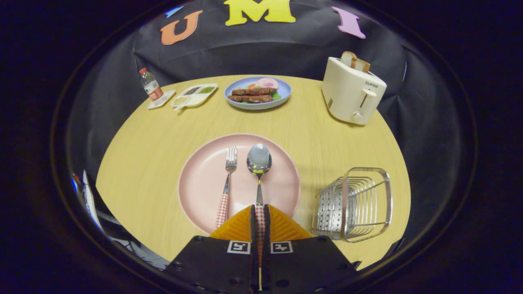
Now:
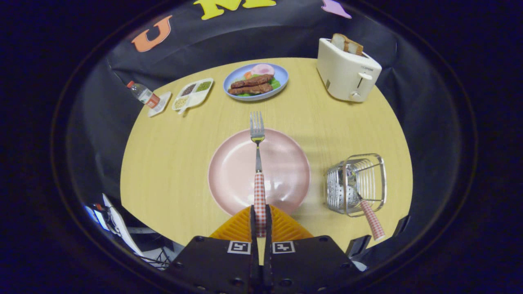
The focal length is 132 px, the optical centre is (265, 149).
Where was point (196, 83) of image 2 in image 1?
[201, 86]
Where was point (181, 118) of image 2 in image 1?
[176, 115]
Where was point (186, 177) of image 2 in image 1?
[160, 173]
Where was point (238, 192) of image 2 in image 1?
[208, 202]
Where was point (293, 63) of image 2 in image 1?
[299, 82]
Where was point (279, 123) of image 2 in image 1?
[273, 135]
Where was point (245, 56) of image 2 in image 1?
[255, 71]
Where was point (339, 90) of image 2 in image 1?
[341, 109]
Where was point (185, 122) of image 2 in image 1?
[178, 120]
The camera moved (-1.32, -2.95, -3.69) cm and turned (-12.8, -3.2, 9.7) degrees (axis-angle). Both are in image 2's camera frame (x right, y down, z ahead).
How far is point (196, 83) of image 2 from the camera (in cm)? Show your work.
Match in image 1: (201, 86)
Lens distortion: too large to triangulate
Depth ≈ 38.7 cm
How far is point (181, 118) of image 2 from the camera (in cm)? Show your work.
Match in image 1: (176, 115)
Lens distortion: too large to triangulate
Depth ≈ 34.5 cm
